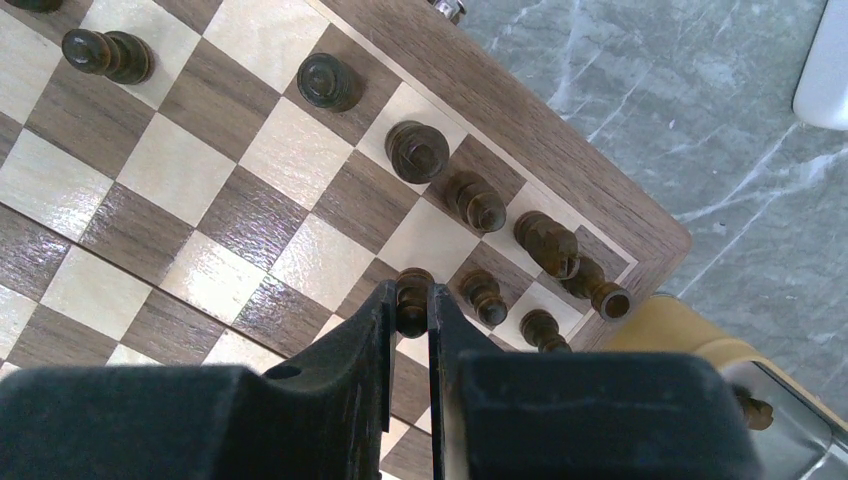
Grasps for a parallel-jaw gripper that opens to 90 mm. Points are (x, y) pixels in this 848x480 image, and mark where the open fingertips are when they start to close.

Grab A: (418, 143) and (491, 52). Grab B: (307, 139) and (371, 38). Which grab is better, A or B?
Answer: B

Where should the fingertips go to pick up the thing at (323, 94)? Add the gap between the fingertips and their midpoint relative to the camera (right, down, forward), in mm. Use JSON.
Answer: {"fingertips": [[314, 139], [349, 29]], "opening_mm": 36, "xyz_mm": [-32, -48, 137]}

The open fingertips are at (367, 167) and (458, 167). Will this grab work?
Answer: Yes

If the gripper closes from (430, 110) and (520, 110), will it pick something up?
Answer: No

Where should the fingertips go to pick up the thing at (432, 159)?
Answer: [[372, 188], [458, 102]]

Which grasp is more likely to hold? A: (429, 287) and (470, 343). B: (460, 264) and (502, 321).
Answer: B

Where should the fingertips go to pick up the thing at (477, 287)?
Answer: [[471, 244], [480, 338]]

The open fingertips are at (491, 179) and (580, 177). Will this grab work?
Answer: No

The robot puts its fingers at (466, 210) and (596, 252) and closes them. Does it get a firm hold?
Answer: No

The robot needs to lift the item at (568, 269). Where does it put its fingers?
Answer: [[495, 298], [579, 164]]

